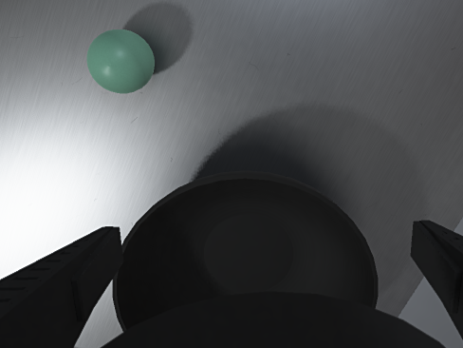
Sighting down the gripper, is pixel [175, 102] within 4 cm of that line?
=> Nope
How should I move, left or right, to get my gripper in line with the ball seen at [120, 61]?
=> Left
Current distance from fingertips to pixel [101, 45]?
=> Approx. 17.0 cm
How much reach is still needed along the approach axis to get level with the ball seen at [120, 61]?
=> Approx. 11.4 cm
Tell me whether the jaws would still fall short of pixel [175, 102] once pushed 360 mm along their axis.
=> Nope
